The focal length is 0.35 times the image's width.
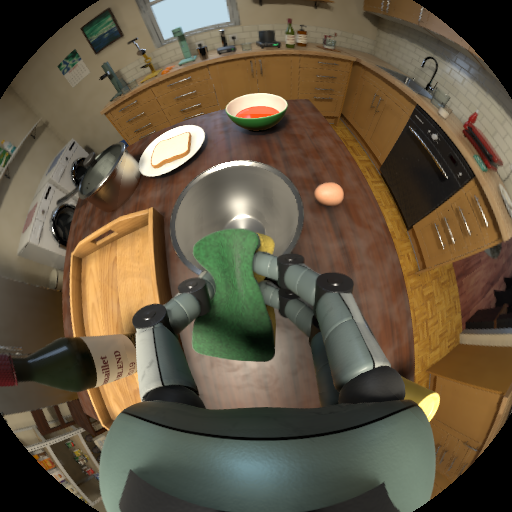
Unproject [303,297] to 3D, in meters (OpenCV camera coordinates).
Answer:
(0.023, 0.020, 0.085)

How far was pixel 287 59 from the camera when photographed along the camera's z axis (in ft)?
2.67

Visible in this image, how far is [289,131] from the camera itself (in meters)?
0.38

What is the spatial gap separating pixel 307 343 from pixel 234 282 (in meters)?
0.20

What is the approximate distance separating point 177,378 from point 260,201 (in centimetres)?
28.4

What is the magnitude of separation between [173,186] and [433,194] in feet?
4.68

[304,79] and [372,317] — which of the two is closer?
[372,317]

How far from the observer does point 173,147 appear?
1.233 feet

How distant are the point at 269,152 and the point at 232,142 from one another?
0.10m

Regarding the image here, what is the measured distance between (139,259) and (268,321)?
31.1 cm

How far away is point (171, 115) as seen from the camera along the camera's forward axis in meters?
1.18

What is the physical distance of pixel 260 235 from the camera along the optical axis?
0.394ft

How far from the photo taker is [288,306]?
10.3 cm

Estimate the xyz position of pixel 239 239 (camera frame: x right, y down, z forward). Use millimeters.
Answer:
(-10, -10, 114)

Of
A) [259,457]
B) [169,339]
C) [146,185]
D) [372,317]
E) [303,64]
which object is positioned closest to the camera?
[259,457]

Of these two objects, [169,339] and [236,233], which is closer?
[169,339]

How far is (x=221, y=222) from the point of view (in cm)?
31.0

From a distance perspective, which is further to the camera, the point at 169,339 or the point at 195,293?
the point at 195,293

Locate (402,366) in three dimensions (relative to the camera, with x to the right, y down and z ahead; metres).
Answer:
(0.274, 0.207, 0.214)

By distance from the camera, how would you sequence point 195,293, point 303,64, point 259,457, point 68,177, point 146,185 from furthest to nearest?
1. point 68,177
2. point 303,64
3. point 146,185
4. point 195,293
5. point 259,457

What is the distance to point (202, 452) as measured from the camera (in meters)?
0.02

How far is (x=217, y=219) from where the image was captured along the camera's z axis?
12.02 inches

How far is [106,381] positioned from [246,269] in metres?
0.26
